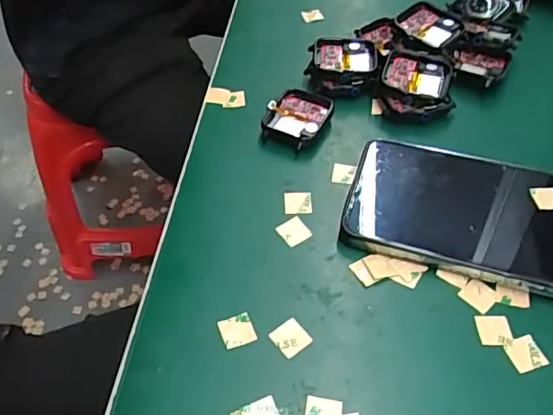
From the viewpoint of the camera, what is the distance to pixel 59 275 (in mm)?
1112

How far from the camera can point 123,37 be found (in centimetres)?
69.3

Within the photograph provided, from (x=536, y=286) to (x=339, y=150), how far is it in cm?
13.4

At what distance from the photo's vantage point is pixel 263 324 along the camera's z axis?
0.844 ft

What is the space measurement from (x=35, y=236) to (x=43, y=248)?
0.139 ft

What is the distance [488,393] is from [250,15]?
0.331m

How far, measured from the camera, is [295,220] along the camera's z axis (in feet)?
0.975

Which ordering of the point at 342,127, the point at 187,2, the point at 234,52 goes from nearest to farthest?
1. the point at 342,127
2. the point at 234,52
3. the point at 187,2

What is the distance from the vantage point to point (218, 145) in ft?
1.126

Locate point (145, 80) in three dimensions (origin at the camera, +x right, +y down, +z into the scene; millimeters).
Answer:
(-171, -165, 688)

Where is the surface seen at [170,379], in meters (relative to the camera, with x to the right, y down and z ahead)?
(-0.048, 0.078, 0.240)

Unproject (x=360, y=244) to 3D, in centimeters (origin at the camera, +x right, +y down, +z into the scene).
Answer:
(4.4, 1.9, 28.1)

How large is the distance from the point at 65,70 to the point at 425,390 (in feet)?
2.057

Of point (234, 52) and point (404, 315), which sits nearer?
point (404, 315)

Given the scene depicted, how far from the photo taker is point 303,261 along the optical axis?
280 millimetres

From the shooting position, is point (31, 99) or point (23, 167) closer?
point (31, 99)

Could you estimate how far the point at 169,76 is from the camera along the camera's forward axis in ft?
2.256

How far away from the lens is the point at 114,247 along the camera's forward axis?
1.013 meters

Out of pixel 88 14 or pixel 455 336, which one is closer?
pixel 455 336

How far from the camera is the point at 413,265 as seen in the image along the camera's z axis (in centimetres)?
27.8

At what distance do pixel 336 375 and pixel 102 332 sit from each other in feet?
0.800

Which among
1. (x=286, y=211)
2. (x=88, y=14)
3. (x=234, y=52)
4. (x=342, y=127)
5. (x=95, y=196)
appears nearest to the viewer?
(x=286, y=211)
